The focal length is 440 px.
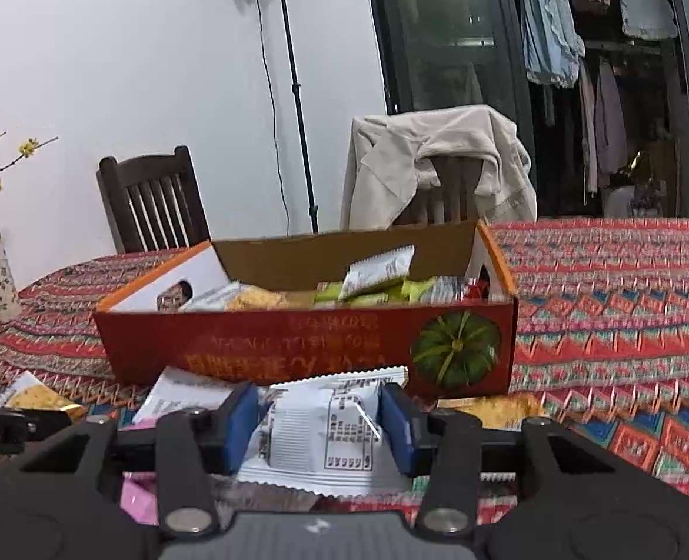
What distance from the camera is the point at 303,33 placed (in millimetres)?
1734

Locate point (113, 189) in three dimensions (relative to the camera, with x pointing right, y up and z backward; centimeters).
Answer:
(-55.3, 22.2, -93.4)

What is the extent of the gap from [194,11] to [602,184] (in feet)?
9.97

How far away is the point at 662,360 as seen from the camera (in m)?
0.27

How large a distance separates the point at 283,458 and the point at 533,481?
2.84 inches

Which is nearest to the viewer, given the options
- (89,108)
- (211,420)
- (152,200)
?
(211,420)

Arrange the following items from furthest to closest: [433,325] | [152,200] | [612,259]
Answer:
[152,200] → [612,259] → [433,325]

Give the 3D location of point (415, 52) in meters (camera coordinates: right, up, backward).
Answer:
(0.352, 1.087, -1.874)

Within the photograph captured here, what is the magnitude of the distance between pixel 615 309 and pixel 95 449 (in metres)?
0.42

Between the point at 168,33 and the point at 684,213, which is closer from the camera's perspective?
the point at 168,33

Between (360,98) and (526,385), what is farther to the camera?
(360,98)

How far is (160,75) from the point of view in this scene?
115.5cm

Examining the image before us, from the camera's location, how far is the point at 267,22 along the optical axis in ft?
5.53

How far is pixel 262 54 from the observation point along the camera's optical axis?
1716 millimetres

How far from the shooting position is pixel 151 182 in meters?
1.10

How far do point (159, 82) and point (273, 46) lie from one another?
2.470 ft

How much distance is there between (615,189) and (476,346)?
363.4 cm

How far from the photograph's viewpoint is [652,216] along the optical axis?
3025 mm

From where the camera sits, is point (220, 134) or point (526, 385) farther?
point (220, 134)

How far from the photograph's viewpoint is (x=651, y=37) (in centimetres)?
205.0

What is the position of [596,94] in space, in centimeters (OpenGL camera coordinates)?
(188.2, 137.2, -264.2)

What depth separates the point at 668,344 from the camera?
0.29 meters

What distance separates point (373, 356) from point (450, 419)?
0.19m
